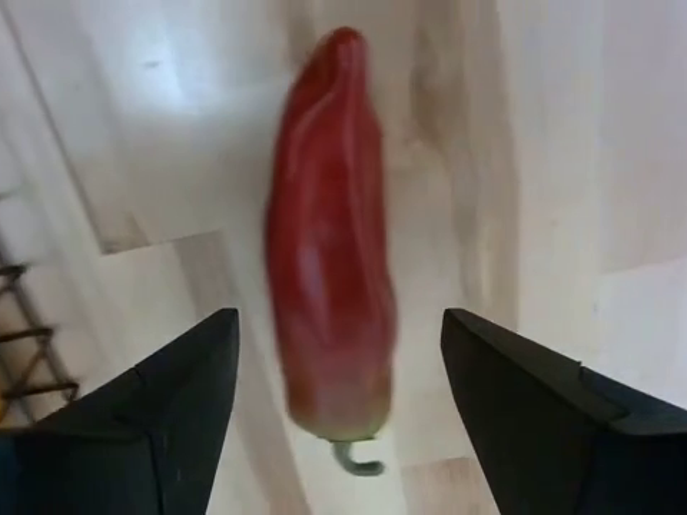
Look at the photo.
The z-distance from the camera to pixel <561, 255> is 17.8 centimeters.
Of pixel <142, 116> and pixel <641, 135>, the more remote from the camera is pixel <641, 135>.
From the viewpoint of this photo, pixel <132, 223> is 15.2 centimeters away.
